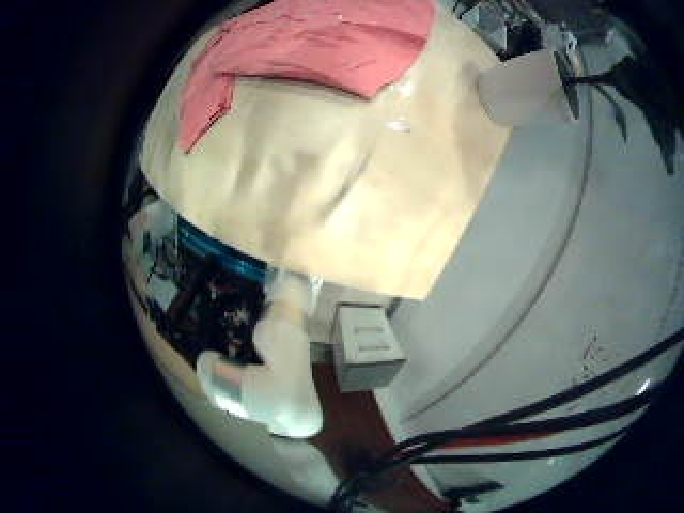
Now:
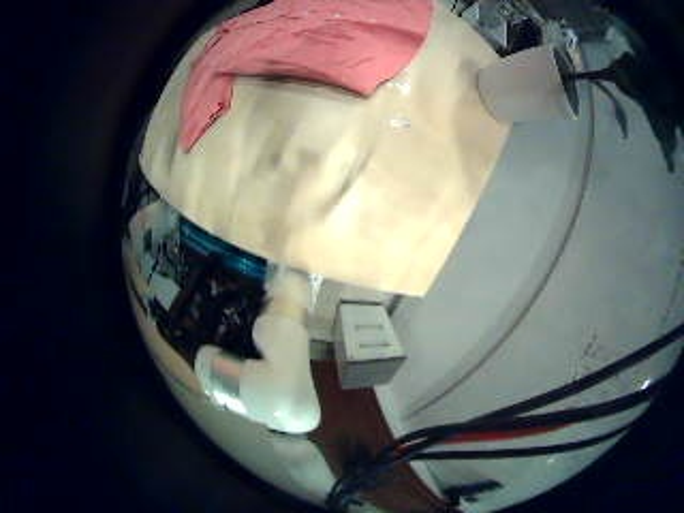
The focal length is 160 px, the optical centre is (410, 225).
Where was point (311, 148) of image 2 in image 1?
[310, 150]
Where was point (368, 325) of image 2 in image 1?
[368, 328]
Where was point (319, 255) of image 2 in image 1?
[319, 258]
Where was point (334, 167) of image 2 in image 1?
[334, 170]
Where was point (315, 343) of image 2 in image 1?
[314, 345]
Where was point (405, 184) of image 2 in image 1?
[405, 187]
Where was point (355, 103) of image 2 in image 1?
[356, 106]
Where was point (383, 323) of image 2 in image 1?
[383, 326]
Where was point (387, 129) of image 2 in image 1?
[388, 131]
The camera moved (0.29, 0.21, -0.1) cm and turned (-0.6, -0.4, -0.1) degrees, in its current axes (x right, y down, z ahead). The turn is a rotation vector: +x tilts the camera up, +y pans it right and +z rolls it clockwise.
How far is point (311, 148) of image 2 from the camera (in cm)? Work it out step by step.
In image 1: (310, 150)
Lens distortion: too large to triangulate
Estimated depth: about 23.0 cm
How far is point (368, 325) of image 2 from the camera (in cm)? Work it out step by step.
In image 1: (368, 328)
Lens distortion: too large to triangulate
Estimated depth: about 104.6 cm
